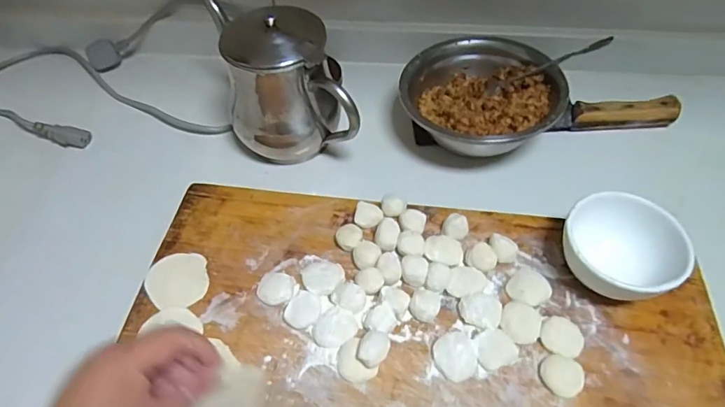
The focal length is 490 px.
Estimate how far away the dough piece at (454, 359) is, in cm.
39.8
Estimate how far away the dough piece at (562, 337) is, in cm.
40.4
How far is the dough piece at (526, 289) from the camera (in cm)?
43.2
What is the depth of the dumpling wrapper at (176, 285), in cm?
44.6
